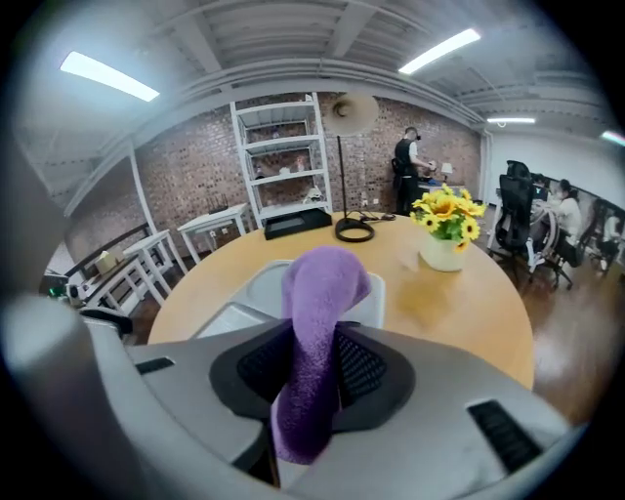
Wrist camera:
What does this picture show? A gripper holds a purple cloth over a round table with a lamp, trays and yellow flowers, in a room with shelves and several people in the background.
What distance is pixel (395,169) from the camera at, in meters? 2.08 m
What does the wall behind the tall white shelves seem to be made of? It seems to be made of brick.
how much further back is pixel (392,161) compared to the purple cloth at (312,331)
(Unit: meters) 2.03 m
